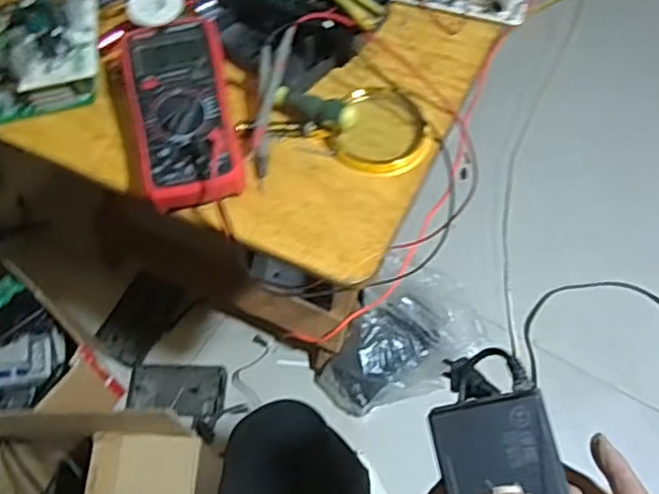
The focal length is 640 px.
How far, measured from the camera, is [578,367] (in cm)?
103.2

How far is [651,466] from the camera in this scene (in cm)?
96.2

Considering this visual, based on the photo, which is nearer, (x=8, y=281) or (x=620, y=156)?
(x=8, y=281)

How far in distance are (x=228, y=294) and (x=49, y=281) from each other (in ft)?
1.027

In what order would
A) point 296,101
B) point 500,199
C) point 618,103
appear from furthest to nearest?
point 618,103 > point 500,199 > point 296,101

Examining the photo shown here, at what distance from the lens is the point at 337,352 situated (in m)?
0.983

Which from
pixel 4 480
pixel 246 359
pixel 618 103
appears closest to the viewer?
pixel 4 480

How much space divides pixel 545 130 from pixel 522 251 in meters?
0.266

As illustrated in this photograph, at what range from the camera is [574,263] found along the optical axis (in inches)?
45.59

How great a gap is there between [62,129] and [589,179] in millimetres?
974

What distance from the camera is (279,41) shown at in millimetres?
609

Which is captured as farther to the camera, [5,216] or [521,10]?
[5,216]

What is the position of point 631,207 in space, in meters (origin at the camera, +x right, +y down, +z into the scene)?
(0.574, -0.075, 1.219)

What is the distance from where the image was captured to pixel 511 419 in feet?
1.226

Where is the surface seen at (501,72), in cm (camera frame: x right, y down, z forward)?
(33.3, -33.7, 124.1)

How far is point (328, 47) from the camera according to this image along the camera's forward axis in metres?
0.627

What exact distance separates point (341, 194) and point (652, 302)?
2.427ft

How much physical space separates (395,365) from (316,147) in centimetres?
45.1

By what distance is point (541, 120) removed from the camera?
1243 millimetres

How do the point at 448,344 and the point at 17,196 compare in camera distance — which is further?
the point at 17,196

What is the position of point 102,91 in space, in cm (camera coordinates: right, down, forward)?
(-22.4, -15.4, 63.5)

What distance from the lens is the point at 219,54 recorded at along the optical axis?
598 millimetres

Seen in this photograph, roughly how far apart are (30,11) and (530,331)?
846mm
